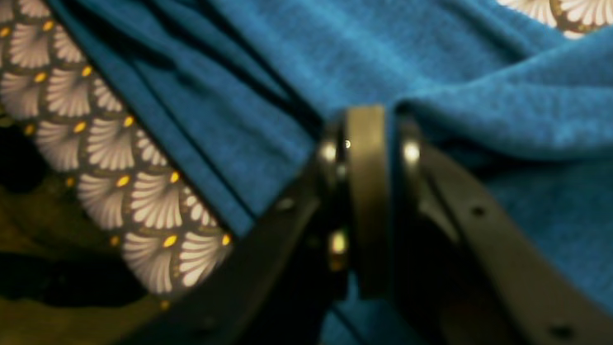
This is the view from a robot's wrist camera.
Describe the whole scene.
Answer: A dark, blurry gripper reaches in from the bottom centre over a piece of blue fabric with several folds. Under the fabric is a surface with a repeating fan-shaped pattern. The lower left corner is dim and brownish.
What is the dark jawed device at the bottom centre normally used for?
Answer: Gripping and picking things up
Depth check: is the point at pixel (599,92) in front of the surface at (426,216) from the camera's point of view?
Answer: no
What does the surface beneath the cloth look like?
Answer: It has a pattern of pale fan shapes and small yellow dots on a darker brownish background.
